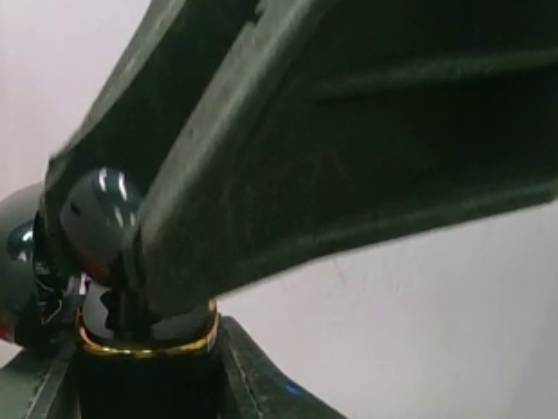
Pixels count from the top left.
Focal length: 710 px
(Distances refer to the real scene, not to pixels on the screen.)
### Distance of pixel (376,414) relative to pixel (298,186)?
26.4 in

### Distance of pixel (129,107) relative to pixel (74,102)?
24.7 in

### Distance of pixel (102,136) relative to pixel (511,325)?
25.4 in

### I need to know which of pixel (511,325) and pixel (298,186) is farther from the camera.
pixel (511,325)

